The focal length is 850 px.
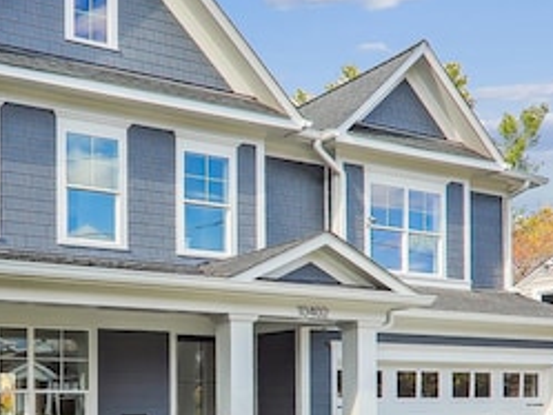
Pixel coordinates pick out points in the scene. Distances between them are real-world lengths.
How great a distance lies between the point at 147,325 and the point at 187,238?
1.34m

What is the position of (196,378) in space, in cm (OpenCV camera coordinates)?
(-118, 253, 1243)

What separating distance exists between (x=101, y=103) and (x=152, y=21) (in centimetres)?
183

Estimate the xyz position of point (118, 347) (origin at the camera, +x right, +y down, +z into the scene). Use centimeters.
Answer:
(-217, 193, 1147)

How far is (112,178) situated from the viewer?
11.2 meters

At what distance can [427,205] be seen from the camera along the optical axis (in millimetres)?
15431

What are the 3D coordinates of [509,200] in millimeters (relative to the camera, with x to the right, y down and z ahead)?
(4313, -91, 17173)

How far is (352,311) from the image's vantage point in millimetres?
11411

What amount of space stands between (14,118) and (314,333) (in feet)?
18.2

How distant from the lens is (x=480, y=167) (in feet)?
51.3

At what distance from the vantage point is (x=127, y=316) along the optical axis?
11.4 metres

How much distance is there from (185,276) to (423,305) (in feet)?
12.4

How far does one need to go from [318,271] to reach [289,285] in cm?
63

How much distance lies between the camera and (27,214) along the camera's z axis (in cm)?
1027

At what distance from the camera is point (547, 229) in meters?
45.3

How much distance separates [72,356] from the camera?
11.0m

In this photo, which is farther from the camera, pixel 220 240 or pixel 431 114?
pixel 431 114

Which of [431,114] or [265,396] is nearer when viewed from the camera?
[265,396]

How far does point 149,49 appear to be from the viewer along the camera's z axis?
1206 cm

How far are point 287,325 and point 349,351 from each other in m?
1.12
